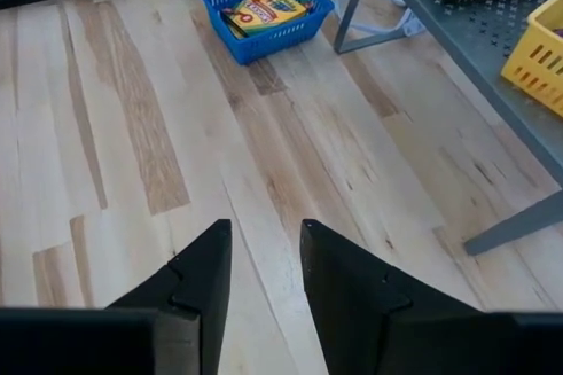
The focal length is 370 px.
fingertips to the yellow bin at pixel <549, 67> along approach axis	18.9 centimetres
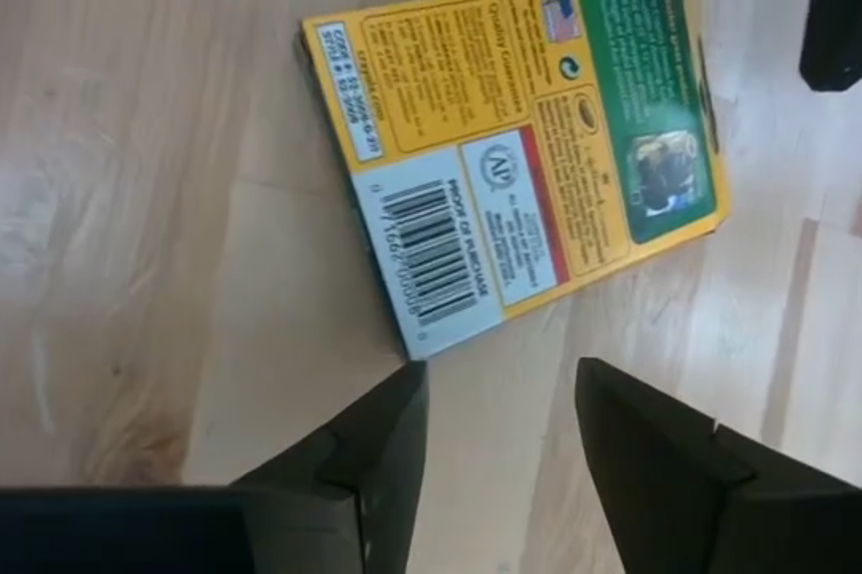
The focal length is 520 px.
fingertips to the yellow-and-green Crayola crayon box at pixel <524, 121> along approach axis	2.6 centimetres
